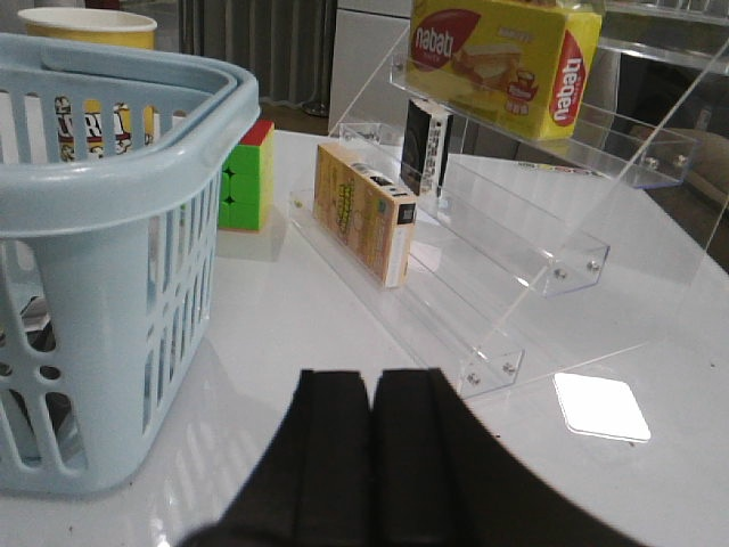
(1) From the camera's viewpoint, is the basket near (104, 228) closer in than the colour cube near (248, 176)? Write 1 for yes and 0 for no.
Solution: 1
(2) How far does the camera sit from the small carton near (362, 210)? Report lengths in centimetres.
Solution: about 49.9 centimetres
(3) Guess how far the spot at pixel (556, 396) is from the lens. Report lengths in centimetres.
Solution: about 39.8 centimetres
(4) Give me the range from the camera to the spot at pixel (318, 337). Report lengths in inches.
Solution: about 16.8 inches
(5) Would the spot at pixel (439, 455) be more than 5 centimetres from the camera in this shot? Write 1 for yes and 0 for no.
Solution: 1
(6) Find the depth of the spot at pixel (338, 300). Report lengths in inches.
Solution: about 18.8 inches
